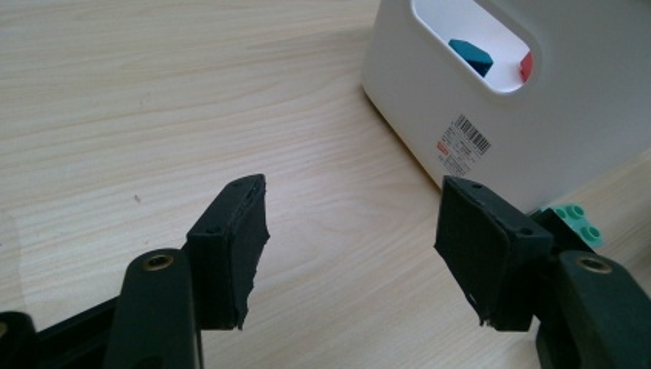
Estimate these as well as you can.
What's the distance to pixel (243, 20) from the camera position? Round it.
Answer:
Approximately 31cm
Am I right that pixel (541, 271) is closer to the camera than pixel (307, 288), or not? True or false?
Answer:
True
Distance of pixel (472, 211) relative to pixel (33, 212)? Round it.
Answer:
Approximately 21cm
